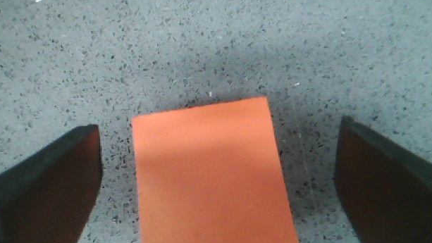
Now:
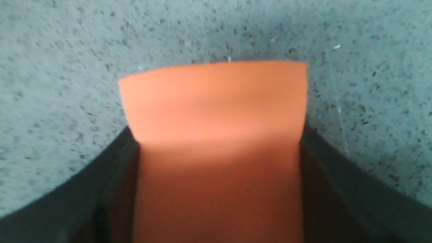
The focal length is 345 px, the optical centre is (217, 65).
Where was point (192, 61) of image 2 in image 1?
[180, 97]
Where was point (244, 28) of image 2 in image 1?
[223, 69]
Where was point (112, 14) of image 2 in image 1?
[112, 57]
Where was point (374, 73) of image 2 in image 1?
[326, 105]
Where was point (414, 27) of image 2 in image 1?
[356, 69]
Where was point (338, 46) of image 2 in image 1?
[298, 83]
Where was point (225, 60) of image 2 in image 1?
[207, 96]
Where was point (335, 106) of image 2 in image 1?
[296, 132]
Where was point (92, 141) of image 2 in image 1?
hidden
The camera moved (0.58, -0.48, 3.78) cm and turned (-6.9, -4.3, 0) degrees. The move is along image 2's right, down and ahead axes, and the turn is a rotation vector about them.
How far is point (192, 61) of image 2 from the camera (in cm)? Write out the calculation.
In image 1: (180, 97)
Lens distortion: small
Corrected for the turn = (180, 97) rotated by (6.9, 4.3, 0) degrees = (206, 55)
Disparity in x = 206 − 192 = 14 px
Pixels from centre = 206 − 217 = -11 px
Depth = (focal length × move right − pixels from centre × move ahead) ÷ disparity = (345 × 0.58 − (-11) × 3.78) ÷ 14 = (200.1 − (-41.58)) ÷ 14 = 241.68 ÷ 14 = 17.3 cm
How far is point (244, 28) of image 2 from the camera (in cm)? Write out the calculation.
In image 1: (223, 69)
Lens distortion: small
Corrected for the turn = (223, 69) rotated by (6.9, 4.3, 0) degrees = (249, 27)
Disparity in x = 249 − 244 = 5 px, too small to triangulate
Estimated depth ≈ 18.2 cm
